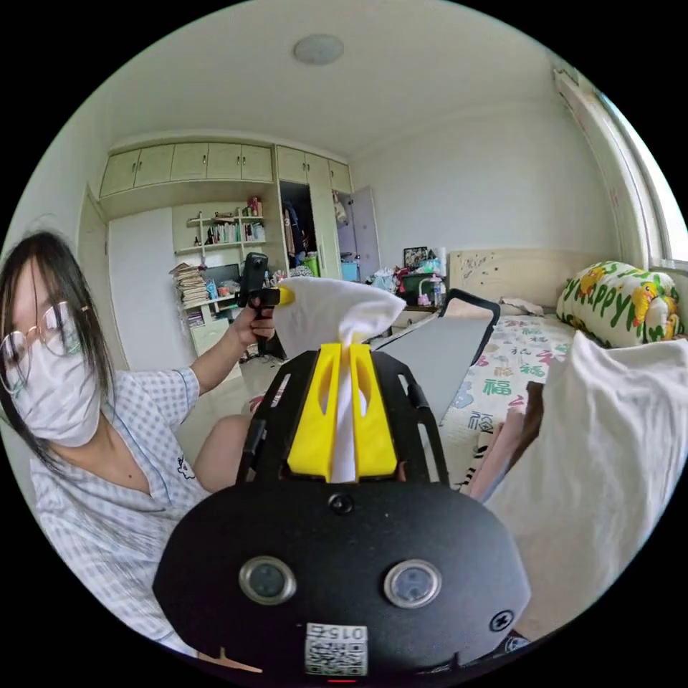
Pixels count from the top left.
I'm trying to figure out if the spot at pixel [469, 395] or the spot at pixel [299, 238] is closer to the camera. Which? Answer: spot at pixel [469, 395]
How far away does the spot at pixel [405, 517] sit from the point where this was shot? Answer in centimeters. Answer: 4
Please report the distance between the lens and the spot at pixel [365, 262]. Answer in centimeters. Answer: 324
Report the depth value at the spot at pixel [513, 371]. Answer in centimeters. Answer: 65
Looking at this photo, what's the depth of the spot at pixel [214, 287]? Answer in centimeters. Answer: 207
